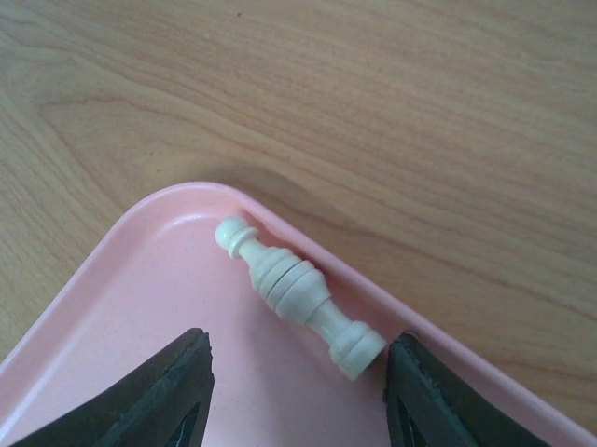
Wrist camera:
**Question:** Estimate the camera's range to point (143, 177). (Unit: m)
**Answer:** about 0.143 m

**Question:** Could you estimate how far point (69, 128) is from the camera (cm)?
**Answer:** about 16.2 cm

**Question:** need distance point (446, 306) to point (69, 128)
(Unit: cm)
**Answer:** about 17.0 cm

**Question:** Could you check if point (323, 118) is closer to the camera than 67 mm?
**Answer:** no

